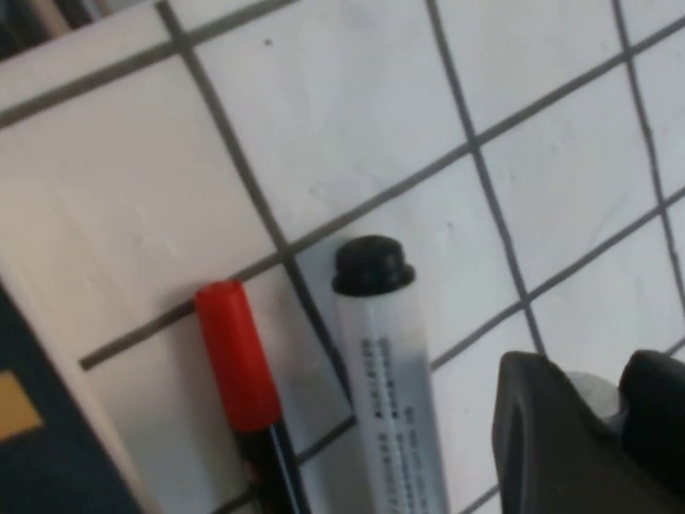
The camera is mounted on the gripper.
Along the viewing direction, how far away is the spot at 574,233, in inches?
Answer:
6.1 inches
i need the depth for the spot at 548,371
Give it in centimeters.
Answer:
10.3 centimeters
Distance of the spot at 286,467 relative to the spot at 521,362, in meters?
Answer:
0.047 meters
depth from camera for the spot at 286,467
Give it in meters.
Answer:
0.121 meters
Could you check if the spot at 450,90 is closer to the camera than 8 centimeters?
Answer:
no
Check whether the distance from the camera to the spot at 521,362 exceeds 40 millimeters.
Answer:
yes
